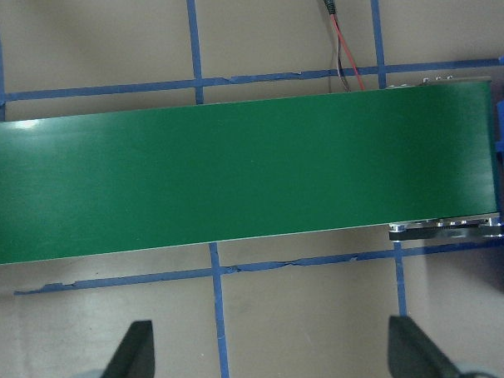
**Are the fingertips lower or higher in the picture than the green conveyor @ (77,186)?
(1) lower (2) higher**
(1)

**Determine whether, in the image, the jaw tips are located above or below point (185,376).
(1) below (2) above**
(2)

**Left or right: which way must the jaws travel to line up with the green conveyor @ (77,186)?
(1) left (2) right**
(1)

